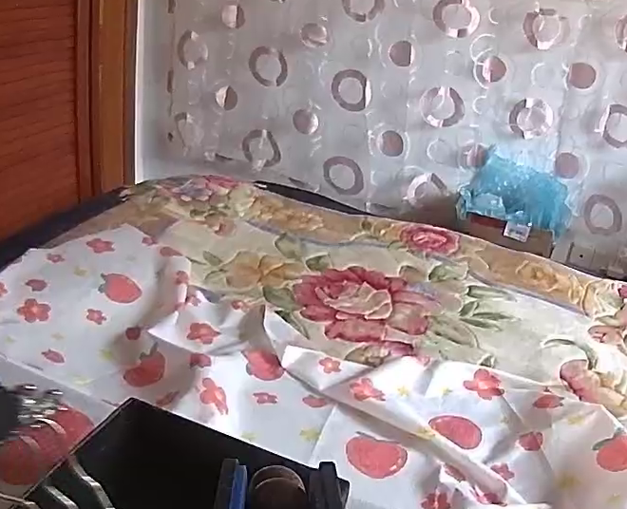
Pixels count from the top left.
- the spot at (77, 245) or the spot at (373, 182) farther away: The spot at (373, 182).
- closer one (the spot at (266, 227), the spot at (350, 138)): The spot at (266, 227).
- direct distance the spot at (399, 102)–the spot at (350, 138): 0.23 m.
- lens-to-spot at (399, 102) distance: 1.98 m.
- true distance the spot at (77, 245) to the spot at (266, 227): 0.45 m.
- the spot at (401, 16) z-depth: 1.87 m.
- the spot at (486, 33) depth from viewpoint: 1.80 m.
- real distance the spot at (486, 33) to the spot at (401, 16): 0.29 m.
